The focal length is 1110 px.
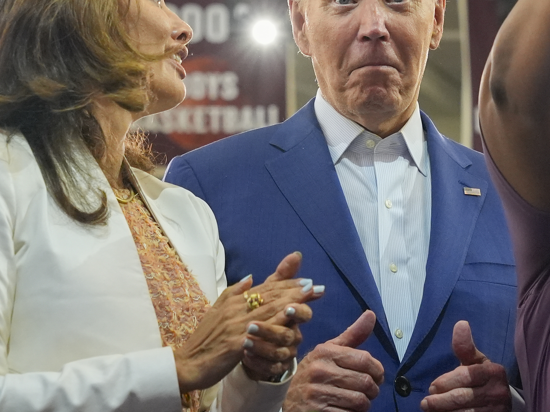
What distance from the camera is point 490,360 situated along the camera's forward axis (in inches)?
75.2

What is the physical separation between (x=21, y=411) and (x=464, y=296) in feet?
2.94

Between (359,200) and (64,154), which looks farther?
(359,200)

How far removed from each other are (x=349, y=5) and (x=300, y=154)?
0.36 m

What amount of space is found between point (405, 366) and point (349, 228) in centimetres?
29

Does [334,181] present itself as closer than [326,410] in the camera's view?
No

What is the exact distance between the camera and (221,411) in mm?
1729

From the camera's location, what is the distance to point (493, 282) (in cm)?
209

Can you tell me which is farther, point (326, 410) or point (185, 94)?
point (185, 94)

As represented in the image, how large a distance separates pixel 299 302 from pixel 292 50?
6.18m

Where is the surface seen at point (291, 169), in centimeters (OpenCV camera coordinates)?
(3, -7, 221)

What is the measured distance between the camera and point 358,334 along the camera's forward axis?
1.78m

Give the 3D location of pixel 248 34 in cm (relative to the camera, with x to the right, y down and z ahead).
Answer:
(-16, -107, 695)

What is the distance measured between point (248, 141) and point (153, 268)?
2.08 feet

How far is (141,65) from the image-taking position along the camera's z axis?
1857 mm

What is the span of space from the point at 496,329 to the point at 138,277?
738mm

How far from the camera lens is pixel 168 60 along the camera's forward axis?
2107 mm

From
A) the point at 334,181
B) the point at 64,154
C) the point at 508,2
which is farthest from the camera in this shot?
the point at 508,2

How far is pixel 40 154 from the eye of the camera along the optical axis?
1726mm

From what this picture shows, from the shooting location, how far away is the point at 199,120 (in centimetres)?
691

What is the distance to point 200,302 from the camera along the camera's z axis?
5.90ft

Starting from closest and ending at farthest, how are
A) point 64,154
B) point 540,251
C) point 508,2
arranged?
point 540,251
point 64,154
point 508,2

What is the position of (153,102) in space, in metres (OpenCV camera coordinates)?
(-0.23, -0.19, 2.11)
